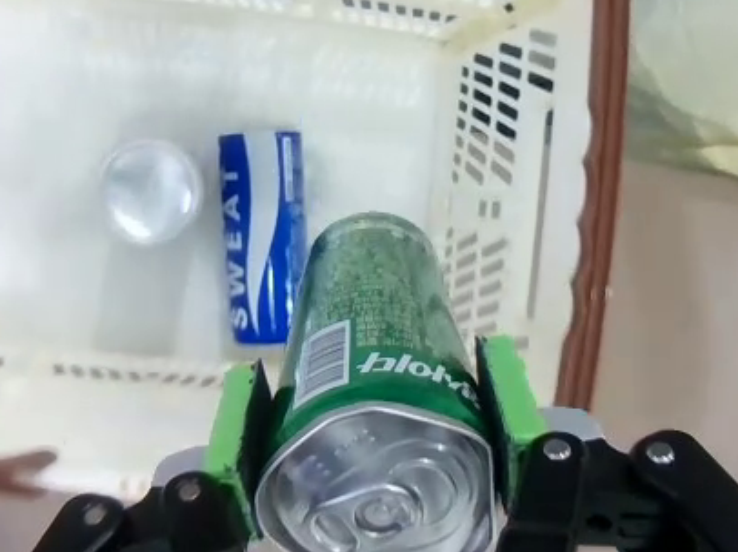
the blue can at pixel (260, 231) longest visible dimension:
5.1 inches.
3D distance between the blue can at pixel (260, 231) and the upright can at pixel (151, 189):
2.9 inches.
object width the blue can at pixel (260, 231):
1.9 inches.
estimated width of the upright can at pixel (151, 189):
2.5 inches.
